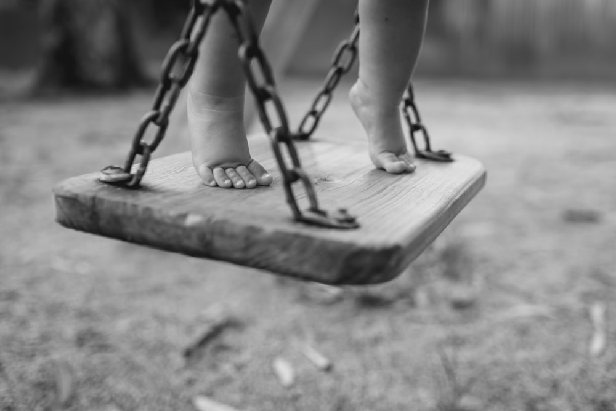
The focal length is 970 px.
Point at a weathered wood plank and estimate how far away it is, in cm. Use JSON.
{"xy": [269, 212], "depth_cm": 100.0}
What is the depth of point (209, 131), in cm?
116.6
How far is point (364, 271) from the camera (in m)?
0.92
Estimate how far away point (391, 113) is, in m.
1.29
